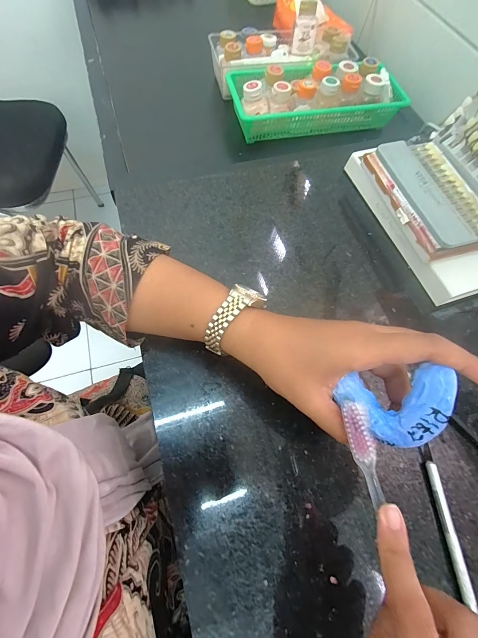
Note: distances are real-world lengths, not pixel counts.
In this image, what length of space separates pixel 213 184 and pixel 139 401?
348 millimetres

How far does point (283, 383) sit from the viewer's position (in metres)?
0.205

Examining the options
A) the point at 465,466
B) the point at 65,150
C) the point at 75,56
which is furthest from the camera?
the point at 75,56

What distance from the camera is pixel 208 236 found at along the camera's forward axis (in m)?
0.340

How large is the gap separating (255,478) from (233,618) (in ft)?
0.284

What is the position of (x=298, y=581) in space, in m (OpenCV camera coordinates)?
(0.043, 0.193, 0.230)

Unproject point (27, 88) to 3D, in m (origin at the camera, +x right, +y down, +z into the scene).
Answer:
(-0.764, -0.833, 0.979)

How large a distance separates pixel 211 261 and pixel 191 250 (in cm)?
2.8

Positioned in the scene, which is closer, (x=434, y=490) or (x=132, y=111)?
(x=434, y=490)

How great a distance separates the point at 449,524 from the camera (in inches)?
9.79

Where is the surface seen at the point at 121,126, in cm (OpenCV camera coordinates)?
(-42.6, -69.5, 100.2)

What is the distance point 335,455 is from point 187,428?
0.130 metres

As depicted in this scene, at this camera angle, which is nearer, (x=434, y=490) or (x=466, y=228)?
(x=434, y=490)

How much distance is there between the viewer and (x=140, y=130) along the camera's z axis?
3.387 ft

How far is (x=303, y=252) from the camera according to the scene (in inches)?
13.54

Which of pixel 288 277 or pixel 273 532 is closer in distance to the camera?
pixel 273 532

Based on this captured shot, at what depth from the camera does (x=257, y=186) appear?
37.7cm

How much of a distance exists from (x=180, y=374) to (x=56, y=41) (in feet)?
4.451

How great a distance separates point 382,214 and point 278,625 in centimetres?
40.1

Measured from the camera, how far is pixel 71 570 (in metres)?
0.161

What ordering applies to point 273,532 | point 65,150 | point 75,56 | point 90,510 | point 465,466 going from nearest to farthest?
point 90,510 → point 273,532 → point 465,466 → point 65,150 → point 75,56

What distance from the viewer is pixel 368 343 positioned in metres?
0.184

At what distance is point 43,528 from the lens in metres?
0.156
